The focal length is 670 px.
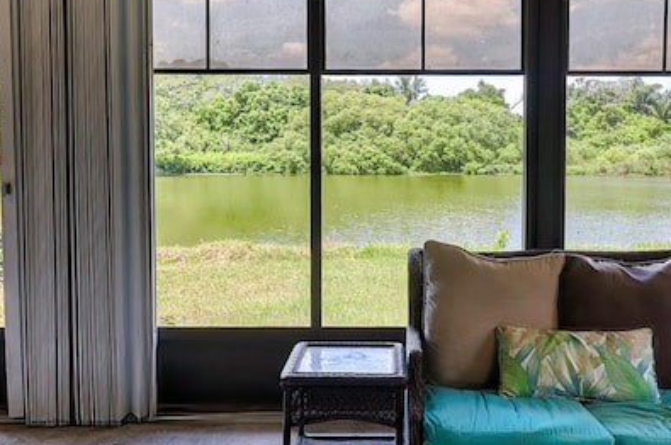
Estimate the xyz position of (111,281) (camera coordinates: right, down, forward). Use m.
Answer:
(-1.13, 0.29, 3.47)

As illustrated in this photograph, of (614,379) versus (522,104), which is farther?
(522,104)

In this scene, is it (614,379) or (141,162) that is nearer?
(614,379)

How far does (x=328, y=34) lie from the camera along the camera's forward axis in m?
3.51

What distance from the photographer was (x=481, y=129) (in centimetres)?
353

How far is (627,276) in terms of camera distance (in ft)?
8.96

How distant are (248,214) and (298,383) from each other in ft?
4.72

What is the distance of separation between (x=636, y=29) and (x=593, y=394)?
78.0 inches

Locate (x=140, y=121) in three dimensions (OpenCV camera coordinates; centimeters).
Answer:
(-98, -51, 344)

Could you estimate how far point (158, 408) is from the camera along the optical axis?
360 centimetres

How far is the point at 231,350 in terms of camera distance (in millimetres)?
3655

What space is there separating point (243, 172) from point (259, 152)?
139 mm

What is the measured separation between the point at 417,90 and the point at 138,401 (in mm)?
2156

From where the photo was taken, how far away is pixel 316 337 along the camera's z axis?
144 inches

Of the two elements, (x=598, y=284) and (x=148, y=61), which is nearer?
(x=598, y=284)

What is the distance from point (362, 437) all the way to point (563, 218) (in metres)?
1.57

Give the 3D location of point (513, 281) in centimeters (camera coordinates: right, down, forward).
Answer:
(73, 24, 272)

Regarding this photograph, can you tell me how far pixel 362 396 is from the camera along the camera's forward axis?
7.90 ft

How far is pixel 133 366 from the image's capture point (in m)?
3.53

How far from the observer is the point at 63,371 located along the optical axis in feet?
11.5

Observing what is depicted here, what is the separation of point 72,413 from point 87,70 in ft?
5.70
